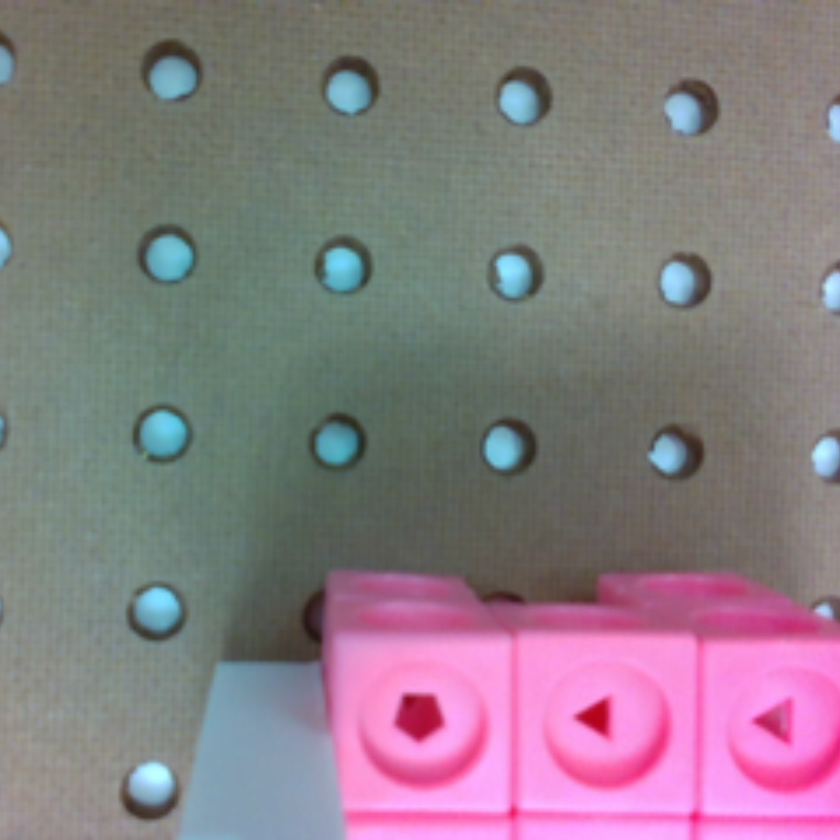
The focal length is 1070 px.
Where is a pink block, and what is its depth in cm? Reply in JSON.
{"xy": [607, 673], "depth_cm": 12.1}
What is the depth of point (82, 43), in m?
0.150
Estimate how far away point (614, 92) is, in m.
0.158
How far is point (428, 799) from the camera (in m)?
0.120
